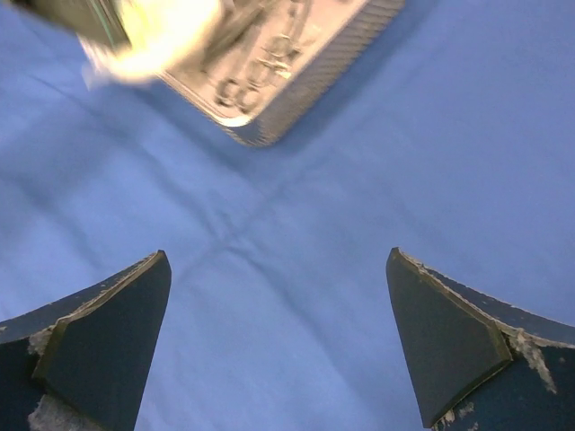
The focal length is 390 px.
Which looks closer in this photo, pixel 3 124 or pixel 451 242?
pixel 451 242

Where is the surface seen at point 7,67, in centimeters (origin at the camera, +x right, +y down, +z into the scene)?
(-38.2, -20.2, 51.9)

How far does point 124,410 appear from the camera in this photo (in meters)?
0.11

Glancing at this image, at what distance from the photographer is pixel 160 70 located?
279 millimetres

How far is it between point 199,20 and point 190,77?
175 millimetres

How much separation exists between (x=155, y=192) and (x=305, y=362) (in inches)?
8.78

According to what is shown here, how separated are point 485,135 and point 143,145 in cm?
34.0

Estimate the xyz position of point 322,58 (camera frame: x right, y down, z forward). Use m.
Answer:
(0.030, -0.137, 0.339)

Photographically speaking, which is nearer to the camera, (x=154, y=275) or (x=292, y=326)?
(x=154, y=275)

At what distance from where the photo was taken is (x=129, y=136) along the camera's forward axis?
16.92 inches

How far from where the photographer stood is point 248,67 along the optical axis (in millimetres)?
416

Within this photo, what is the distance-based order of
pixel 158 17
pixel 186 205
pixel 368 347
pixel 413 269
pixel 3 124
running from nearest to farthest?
1. pixel 413 269
2. pixel 158 17
3. pixel 368 347
4. pixel 186 205
5. pixel 3 124

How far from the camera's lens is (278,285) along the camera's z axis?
13.23 inches

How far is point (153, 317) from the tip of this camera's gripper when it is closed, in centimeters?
4.9

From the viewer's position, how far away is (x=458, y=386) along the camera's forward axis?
0.298 ft

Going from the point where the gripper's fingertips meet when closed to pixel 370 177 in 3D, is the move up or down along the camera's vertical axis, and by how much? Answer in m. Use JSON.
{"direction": "up", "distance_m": 0.052}

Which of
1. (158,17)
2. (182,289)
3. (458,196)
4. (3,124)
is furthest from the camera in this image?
(3,124)

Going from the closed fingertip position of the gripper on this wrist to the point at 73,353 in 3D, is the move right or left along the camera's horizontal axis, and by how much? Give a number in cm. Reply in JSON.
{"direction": "left", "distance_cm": 4.1}

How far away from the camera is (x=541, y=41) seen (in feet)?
1.17

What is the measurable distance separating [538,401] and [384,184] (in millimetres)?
292

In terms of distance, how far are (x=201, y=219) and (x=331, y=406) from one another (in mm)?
200

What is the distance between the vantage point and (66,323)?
78 mm

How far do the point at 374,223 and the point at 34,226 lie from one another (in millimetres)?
361

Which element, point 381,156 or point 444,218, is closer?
point 444,218

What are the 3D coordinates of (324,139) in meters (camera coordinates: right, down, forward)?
(0.036, -0.073, 0.373)

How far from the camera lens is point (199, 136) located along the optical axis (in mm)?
407

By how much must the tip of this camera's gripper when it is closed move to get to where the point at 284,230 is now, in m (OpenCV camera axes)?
(0.001, -0.004, 0.202)
